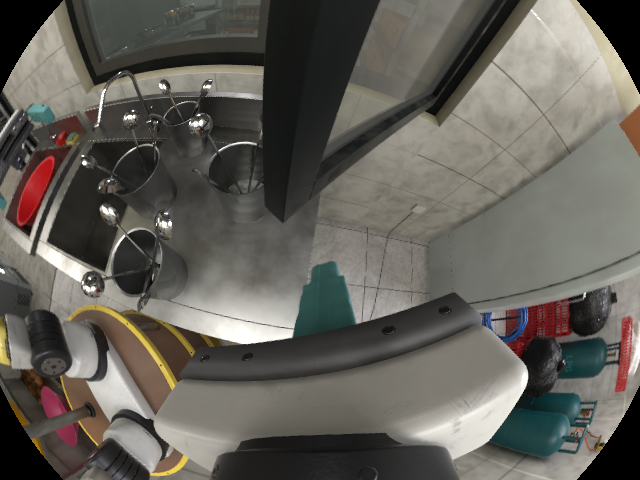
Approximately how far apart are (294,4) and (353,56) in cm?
6.9

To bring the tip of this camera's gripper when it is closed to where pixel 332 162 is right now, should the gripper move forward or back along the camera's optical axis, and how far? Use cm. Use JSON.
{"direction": "forward", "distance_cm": 14.0}

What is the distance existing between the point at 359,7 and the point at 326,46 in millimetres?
39

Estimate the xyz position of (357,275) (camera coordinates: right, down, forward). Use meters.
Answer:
(0.270, 0.256, 1.496)

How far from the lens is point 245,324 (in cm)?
48.8

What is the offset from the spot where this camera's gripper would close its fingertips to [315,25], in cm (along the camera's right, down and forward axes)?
(-0.9, -15.2, -10.8)

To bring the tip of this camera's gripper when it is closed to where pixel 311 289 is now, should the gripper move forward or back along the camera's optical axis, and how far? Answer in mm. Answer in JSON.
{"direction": "back", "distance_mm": 49}

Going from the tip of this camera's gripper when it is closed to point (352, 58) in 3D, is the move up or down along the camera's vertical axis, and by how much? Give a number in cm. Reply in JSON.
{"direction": "up", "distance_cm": 17.5}

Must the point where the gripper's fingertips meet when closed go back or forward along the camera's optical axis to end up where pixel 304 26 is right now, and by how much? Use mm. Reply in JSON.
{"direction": "back", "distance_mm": 105}

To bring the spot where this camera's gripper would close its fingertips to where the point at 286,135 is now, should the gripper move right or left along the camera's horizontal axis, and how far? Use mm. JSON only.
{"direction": "left", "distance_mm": 36}

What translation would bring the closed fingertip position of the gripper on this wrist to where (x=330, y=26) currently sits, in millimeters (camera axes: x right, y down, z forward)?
(0, -159, -102)

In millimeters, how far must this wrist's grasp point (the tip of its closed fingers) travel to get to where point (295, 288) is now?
383

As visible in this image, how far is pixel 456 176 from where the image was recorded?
92.8 cm

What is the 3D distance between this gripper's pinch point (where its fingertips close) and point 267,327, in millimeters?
394

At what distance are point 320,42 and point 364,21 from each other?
0.046m

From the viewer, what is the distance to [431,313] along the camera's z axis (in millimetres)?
62

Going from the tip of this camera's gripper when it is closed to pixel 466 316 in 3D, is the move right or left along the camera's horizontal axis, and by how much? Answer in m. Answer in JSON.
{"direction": "right", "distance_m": 0.040}

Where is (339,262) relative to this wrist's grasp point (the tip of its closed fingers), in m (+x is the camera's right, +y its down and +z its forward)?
(0.133, 0.130, 1.318)

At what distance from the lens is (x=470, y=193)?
1.023 m

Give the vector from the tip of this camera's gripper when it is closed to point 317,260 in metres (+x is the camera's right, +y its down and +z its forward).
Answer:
(-0.024, 0.112, 1.290)
